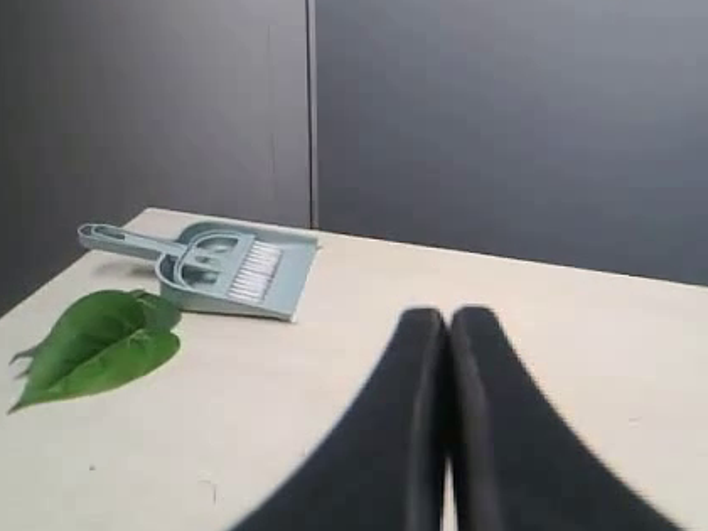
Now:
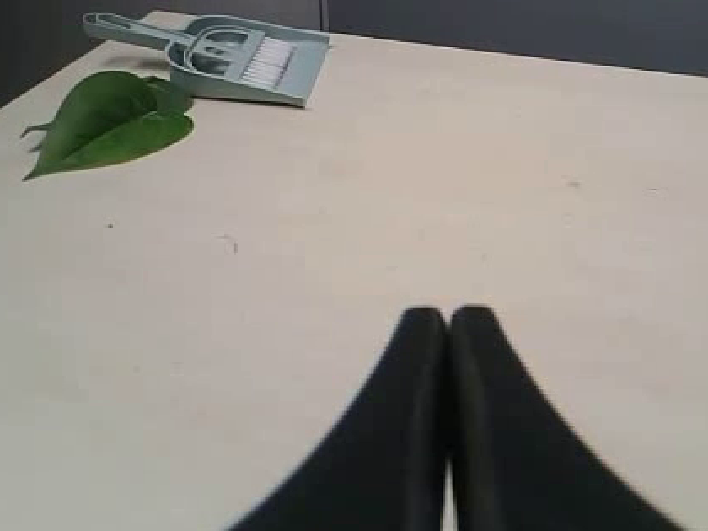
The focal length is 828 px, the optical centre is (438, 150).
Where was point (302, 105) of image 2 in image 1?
[288, 319]
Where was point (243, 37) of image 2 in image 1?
[233, 242]
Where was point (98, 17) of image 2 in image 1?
[93, 229]
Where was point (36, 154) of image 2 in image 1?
[22, 381]
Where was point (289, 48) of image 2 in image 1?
[277, 252]
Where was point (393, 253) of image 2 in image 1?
hidden
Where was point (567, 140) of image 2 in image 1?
[548, 360]
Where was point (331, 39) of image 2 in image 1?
[319, 240]
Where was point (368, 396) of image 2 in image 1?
on the gripper
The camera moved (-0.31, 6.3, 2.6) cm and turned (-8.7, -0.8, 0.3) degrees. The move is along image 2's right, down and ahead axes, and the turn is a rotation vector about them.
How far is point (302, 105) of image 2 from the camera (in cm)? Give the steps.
In image 1: (288, 319)
Lens distortion: small
With the camera's turn undone = (288, 319) rotated by (8.7, 0.8, -0.3) degrees = (303, 192)
Parallax in y = 192 - 105 = 87 px
Pixels from centre = 192 - 150 = 42 px
Depth = (focal length * move down - pixels from centre * move ahead) / parallax = (828 * 6.3 - 42 * 2.6) / 87 = (5216.4 - 109.2) / 87 = 5107.2 / 87 = 58.7 cm
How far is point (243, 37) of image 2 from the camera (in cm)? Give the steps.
In image 1: (233, 242)
Lens distortion: small
With the camera's turn undone = (233, 242) rotated by (8.7, 0.8, -0.3) degrees = (246, 117)
Parallax in y = 117 - 37 = 80 px
Pixels from centre = 117 - 150 = -33 px
Depth = (focal length * move down - pixels from centre * move ahead) / parallax = (828 * 6.3 - (-33) * 2.6) / 80 = (5216.4 - (-85.8)) / 80 = 5302.2 / 80 = 66.3 cm
